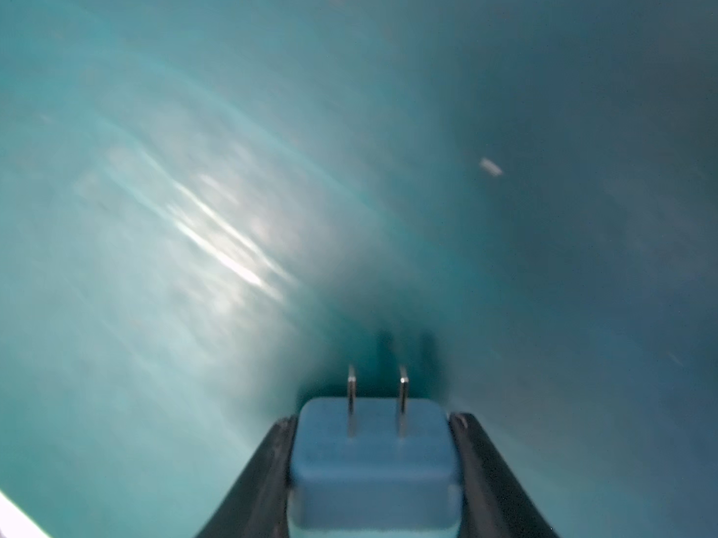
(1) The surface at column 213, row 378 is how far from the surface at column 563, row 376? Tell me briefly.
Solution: Close to 10.9 cm.
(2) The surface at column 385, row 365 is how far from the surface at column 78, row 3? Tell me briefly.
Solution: Close to 11.6 cm.
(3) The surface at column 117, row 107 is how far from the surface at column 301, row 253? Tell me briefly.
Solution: Close to 5.7 cm.
